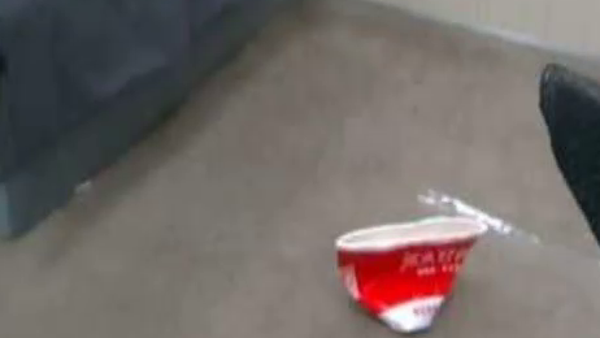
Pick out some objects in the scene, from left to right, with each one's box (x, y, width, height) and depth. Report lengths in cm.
1. red paper cup: [336, 217, 151, 116], 65.9 cm
2. clear plastic wrapper: [418, 190, 122, 54], 82.4 cm

